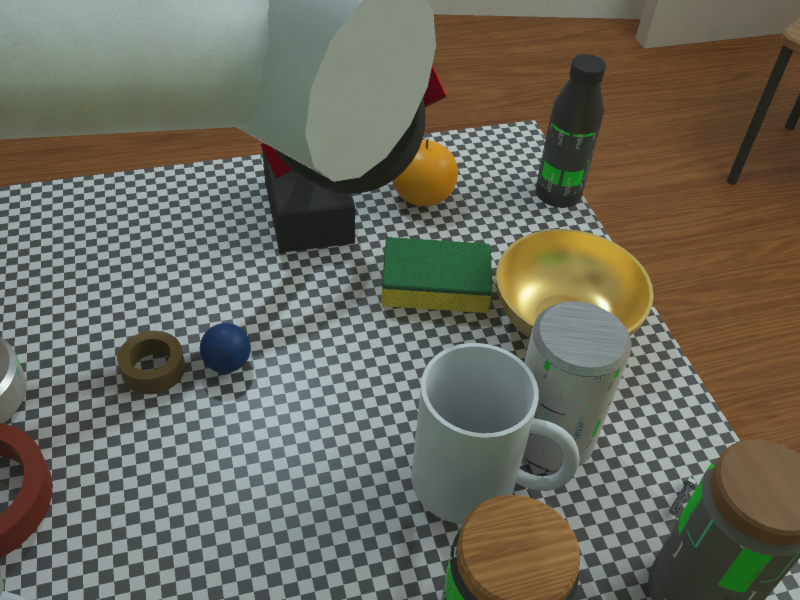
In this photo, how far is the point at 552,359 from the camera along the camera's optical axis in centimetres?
55.4

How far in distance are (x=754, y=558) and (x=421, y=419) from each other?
0.692 feet

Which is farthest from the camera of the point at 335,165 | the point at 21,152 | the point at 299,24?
the point at 21,152

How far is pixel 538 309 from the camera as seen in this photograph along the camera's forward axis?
74.3 cm

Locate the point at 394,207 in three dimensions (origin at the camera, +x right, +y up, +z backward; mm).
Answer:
(-5, 90, -833)

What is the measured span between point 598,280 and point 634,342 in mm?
65

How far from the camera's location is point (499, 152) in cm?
90.2

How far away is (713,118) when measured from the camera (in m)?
2.647

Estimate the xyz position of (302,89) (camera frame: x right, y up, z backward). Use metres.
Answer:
(-0.033, 0.072, -0.291)

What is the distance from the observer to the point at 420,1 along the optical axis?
0.317 m

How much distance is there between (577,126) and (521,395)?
30.7 cm

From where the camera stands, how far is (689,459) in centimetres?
64.9

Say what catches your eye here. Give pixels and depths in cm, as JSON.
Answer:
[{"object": "bottle", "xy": [572, 134], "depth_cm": 78.1}, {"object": "bowl", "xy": [571, 277], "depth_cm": 76.3}]

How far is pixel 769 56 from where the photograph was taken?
2.921 metres

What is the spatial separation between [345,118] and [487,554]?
26.3 cm

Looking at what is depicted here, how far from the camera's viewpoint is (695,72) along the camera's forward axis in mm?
2827

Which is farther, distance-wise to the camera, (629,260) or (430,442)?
(629,260)

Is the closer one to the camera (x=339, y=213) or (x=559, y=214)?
(x=339, y=213)
